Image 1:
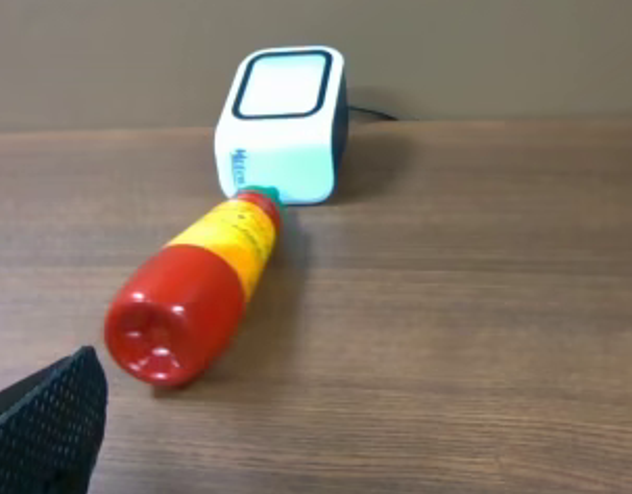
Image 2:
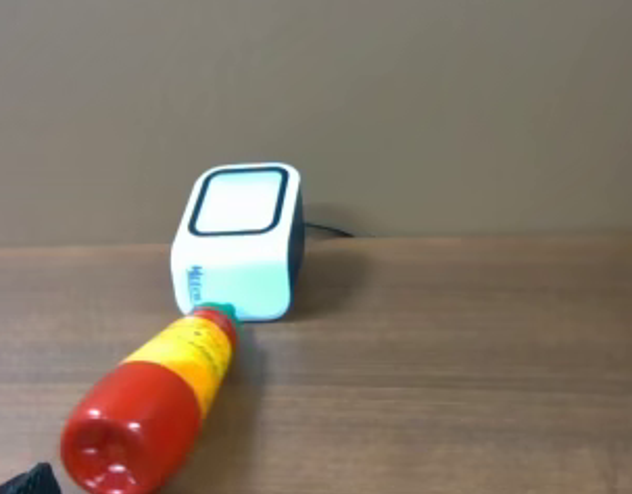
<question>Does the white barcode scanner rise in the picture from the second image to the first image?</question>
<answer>yes</answer>
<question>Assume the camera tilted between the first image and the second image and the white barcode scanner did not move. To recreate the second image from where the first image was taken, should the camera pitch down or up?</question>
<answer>up</answer>
